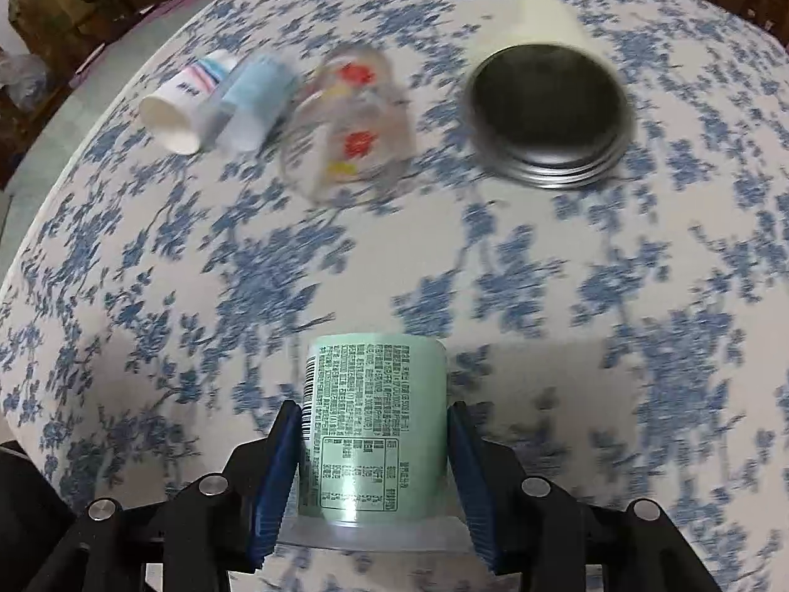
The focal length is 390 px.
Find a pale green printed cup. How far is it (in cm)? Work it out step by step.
Pixel: (374, 390)
Endpoints: (303, 426), (446, 432)
Span in the image = √((446 − 303)² + (432 − 426)²) = 143 px
Physical span ≈ 4.2 cm
Distance from the camera = focal length × physical span / span in the image = 390 × 4.2 / 143 = 11.5 cm
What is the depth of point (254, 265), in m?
0.22
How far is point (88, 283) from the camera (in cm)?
26.4
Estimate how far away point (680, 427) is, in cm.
13.5
